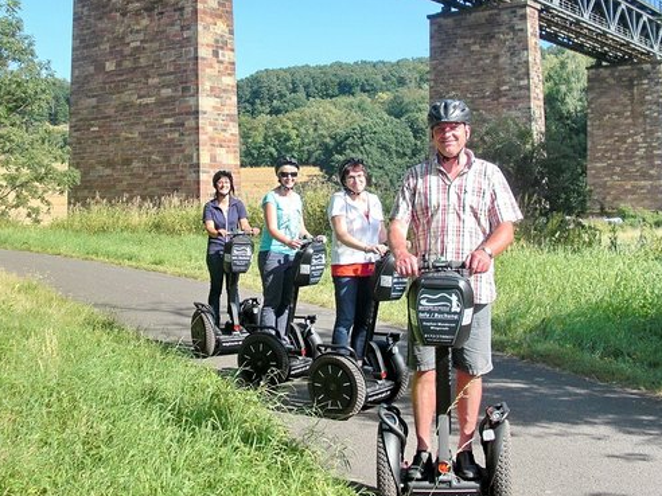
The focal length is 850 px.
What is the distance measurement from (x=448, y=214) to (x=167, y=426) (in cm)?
181

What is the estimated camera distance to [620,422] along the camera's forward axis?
560 centimetres

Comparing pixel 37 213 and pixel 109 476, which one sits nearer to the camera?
pixel 109 476

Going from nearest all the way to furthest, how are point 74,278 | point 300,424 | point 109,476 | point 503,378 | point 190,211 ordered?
point 109,476
point 300,424
point 503,378
point 74,278
point 190,211

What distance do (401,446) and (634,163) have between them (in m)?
47.2

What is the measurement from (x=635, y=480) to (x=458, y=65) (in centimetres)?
3102

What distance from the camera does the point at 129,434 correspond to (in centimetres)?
416

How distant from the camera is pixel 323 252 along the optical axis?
6407mm

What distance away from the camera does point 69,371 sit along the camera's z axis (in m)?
5.38

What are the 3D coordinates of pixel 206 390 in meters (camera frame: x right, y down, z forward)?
(-0.77, 0.88, 5.22)

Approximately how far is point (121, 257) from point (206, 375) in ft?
36.1

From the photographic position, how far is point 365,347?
5856mm

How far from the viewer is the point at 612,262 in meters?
11.7

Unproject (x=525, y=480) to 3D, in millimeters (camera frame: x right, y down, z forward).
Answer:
(995, 1194, 4430)

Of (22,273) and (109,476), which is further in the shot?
(22,273)

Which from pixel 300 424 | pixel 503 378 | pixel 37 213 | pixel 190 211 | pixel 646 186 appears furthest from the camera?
pixel 646 186

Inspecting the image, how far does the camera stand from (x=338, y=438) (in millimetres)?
4937

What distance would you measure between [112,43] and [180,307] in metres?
14.0

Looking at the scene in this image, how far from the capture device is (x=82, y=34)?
23.1 metres

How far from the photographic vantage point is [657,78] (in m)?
48.6

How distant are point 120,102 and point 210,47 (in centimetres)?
334

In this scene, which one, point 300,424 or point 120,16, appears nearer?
point 300,424

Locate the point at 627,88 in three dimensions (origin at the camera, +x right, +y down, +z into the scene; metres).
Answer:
(17.10, -9.26, 49.58)
